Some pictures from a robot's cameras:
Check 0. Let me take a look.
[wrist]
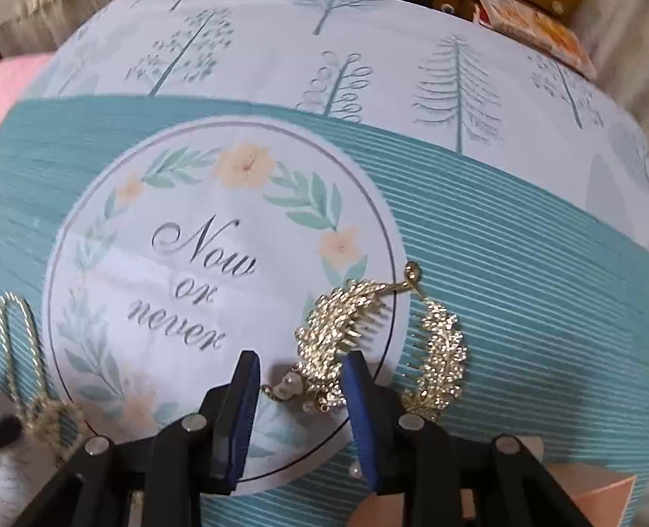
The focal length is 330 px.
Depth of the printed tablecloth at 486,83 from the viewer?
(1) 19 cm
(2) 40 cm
(1) 19 cm
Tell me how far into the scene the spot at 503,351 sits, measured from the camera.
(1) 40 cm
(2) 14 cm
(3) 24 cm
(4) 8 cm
(2) 14 cm
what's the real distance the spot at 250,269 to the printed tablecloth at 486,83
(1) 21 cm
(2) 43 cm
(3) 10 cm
(1) 21 cm
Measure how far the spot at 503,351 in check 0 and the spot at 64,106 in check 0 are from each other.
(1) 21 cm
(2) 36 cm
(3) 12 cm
(2) 36 cm
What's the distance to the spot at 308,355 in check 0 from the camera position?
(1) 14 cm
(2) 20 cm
(1) 14 cm
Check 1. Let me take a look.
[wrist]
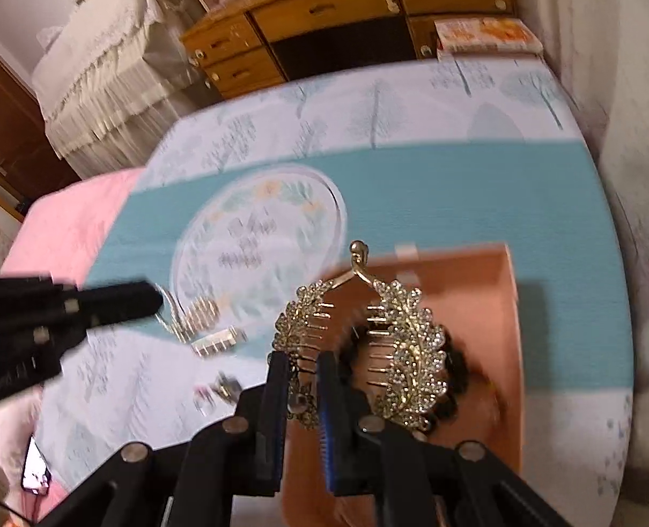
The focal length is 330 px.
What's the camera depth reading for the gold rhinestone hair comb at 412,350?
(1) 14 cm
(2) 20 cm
(1) 14 cm
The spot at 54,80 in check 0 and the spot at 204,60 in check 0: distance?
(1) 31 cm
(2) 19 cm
(2) 19 cm
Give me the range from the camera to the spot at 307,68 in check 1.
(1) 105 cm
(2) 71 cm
(1) 105 cm
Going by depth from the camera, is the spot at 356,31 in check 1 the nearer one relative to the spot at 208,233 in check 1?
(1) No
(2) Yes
(1) No
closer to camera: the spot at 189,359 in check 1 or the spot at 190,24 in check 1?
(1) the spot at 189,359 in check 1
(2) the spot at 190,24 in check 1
(1) the spot at 189,359 in check 1
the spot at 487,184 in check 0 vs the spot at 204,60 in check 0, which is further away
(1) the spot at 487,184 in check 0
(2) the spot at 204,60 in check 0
(2) the spot at 204,60 in check 0
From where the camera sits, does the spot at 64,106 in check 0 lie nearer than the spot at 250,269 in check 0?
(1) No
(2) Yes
(1) No
